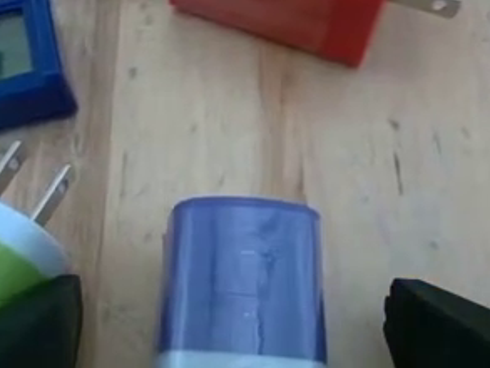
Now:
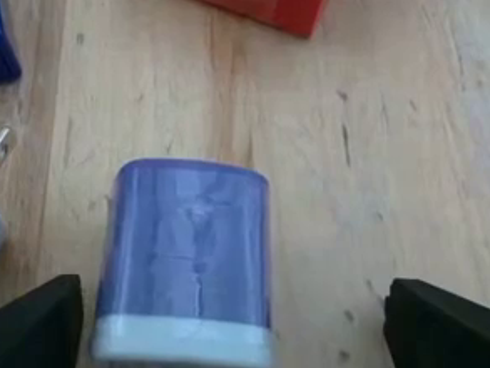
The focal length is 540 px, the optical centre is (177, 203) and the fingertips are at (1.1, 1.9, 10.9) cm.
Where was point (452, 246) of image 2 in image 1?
out of view
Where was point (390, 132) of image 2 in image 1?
[443, 161]
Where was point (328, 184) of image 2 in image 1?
[381, 214]
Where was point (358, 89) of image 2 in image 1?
[409, 117]
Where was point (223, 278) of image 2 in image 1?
[278, 314]
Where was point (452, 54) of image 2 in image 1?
out of view
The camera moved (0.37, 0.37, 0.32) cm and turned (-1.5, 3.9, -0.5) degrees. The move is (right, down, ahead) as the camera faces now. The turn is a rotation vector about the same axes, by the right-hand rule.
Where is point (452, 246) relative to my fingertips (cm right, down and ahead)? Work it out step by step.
Match in image 1: out of view, so can't triangulate
Depth ~ 11.2 cm
Right of the camera = (x - centre x) * depth / focal length = (452 - 177) * 11.2 / 540 = 5.7 cm
Down from the camera = (y - centre y) * depth / focal length = (246 - 203) * 11.2 / 540 = 0.9 cm
Offset = (right, down, depth) - fingertips = (5.7, 0.9, 11.2) - (1.1, 1.9, 10.9) = (4.6, -1.0, 0.3) cm
If I closed now, would that point be between the fingertips? maybe
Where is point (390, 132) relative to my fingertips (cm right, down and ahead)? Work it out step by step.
Match in image 1: (443, 161)
Lens distortion: small
Without the rotation = (443, 161) rotated by (1.5, -3.9, 0.5) degrees = (400, 150)
Parallax in y = 150 - 132 = 18 px
Pixels from centre = 150 - 203 = -53 px
Depth = (focal length * move down - pixels from centre * move ahead) / parallax = (540 * 0.37 - (-53) * 0.32) / 18 = (199.8 - (-16.96)) / 18 = 216.76 / 18 = 12.0 cm
Right of the camera = (x - centre x) * depth / focal length = (390 - 177) * 12.0 / 540 = 4.7 cm
Down from the camera = (y - centre y) * depth / focal length = (132 - 203) * 12.0 / 540 = -1.6 cm
Offset = (right, down, depth) - fingertips = (4.7, -1.6, 12.0) - (1.1, 1.9, 10.9) = (3.6, -3.5, 1.1) cm
If I closed now, would that point be between the fingertips? no
